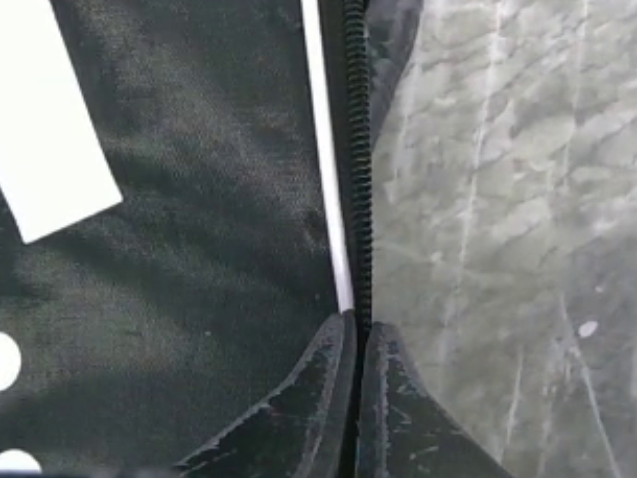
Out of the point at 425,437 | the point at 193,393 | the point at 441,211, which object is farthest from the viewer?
the point at 441,211

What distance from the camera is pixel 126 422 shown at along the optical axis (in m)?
0.221

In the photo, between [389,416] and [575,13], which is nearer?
[389,416]

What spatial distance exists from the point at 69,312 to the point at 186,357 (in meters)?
0.035

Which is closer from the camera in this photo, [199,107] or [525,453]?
[199,107]

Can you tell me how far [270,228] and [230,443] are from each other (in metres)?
0.127

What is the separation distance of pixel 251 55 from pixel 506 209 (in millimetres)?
119

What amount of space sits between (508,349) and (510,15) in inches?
4.78

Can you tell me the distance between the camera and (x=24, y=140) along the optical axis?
9.08 inches

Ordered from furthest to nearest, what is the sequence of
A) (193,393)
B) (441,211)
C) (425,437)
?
(441,211) > (193,393) > (425,437)

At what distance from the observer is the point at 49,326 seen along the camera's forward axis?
0.748 ft

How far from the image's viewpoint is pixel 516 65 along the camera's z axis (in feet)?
0.961

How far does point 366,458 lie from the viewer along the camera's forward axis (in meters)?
0.086

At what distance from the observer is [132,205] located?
0.735 ft

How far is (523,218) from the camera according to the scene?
0.291m

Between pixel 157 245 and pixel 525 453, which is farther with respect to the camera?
pixel 525 453

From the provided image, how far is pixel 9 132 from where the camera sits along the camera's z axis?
23.1cm

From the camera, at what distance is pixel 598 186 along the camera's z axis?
298mm

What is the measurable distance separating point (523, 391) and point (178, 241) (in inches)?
5.51

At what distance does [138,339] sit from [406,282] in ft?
0.322

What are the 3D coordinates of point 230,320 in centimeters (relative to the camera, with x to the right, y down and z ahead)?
(-2.2, 2.1, 21.6)

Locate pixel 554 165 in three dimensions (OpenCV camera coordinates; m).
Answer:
(0.087, -0.027, 0.294)

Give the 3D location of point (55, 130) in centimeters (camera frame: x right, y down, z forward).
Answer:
(-7.1, -2.9, 22.9)
